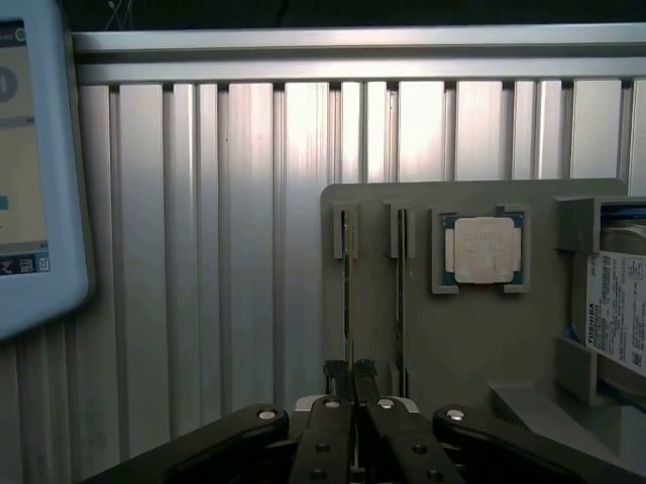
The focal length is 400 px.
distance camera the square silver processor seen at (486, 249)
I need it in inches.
10.2 inches
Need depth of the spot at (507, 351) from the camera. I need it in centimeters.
27.5 centimeters
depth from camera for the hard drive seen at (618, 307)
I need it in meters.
0.220 meters
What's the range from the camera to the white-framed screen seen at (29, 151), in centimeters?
25.9 centimeters
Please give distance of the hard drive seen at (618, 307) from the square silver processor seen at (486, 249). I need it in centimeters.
7.7 centimeters
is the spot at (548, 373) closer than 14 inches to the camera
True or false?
True
